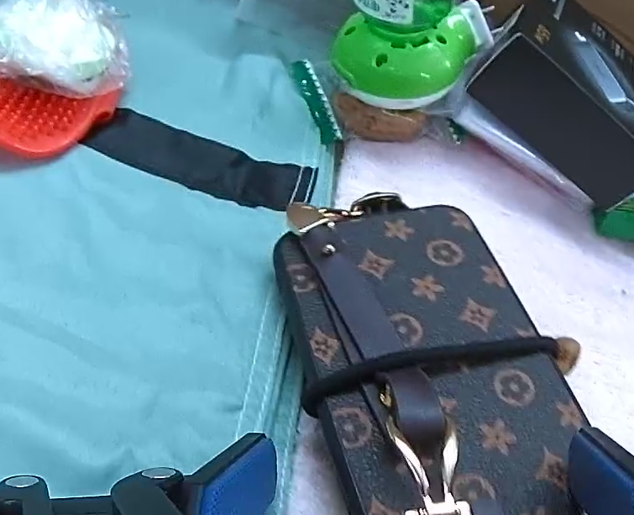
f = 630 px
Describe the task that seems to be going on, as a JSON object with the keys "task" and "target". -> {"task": "picking up or placing an item", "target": "brown patterned case"}
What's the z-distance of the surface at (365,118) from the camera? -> 0.297 m
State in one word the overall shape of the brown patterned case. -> Rectangular
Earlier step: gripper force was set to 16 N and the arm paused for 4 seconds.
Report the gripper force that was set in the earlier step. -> 16 N
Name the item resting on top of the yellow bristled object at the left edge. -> The bristled object is red, not yellow, and a whitish item in clear plastic wrap rests on it.
